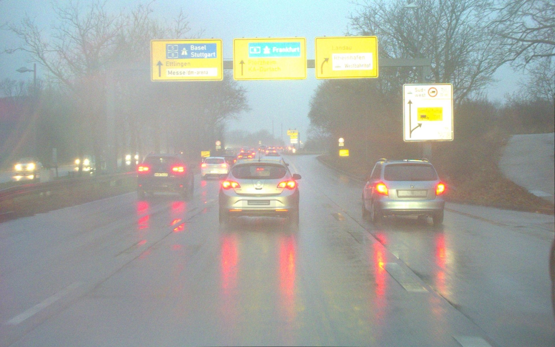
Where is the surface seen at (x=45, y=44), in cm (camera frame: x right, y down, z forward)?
(-1288, -694, 5535)

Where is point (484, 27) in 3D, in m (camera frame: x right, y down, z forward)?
(9.87, -6.66, 46.75)

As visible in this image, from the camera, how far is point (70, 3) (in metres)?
46.3

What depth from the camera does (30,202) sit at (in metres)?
30.6

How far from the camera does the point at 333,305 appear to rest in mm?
47485

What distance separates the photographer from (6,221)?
73.5 feet

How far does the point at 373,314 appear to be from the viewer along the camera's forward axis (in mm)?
47344

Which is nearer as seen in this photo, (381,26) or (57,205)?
(57,205)

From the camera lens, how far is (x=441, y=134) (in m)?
47.4

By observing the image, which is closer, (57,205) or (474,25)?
(57,205)

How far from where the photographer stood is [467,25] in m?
46.9

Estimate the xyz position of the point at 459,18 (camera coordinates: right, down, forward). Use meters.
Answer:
(8.68, -7.10, 46.89)

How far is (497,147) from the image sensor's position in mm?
46999

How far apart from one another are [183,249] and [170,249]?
24.7 inches

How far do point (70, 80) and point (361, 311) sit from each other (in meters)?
17.6

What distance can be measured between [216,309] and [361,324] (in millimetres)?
6976

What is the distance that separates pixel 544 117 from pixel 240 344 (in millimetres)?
17800

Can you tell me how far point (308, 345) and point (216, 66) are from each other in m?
13.9

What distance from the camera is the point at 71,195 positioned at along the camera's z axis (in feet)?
122

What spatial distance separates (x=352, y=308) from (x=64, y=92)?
55.8 ft
